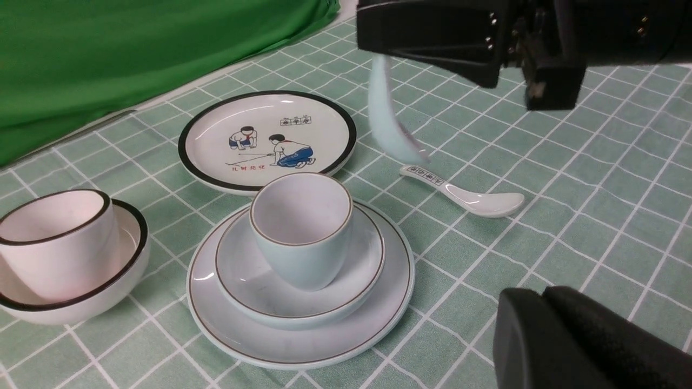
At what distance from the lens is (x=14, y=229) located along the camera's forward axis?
1.125 feet

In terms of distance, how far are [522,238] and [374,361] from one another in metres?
0.183

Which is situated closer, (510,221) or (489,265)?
(489,265)

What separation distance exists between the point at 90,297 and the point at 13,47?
318mm

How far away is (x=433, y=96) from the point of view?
0.630m

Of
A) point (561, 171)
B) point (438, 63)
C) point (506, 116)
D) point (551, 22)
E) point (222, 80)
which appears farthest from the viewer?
point (222, 80)

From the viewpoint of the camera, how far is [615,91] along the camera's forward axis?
2.081 feet

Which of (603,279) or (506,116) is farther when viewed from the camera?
(506,116)

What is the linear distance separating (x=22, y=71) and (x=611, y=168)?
620mm

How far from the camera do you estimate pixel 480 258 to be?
1.388ft

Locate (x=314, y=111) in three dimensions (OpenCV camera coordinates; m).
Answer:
(-0.040, -0.106, 0.577)

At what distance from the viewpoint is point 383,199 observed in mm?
480

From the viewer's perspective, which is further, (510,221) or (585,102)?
(585,102)

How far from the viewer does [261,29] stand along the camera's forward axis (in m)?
0.719

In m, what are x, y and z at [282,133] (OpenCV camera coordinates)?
(-0.075, -0.077, 0.556)

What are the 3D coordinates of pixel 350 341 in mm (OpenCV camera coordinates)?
(1, 100, 346)

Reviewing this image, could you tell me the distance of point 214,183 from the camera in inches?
18.16

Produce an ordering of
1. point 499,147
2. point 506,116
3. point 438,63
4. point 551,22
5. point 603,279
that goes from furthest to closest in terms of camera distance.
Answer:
1. point 506,116
2. point 499,147
3. point 603,279
4. point 438,63
5. point 551,22

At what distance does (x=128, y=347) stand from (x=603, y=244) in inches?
15.66

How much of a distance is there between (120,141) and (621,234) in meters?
0.523

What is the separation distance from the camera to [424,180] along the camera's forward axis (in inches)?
19.23

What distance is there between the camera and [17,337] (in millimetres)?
365

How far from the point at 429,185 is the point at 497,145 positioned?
110mm
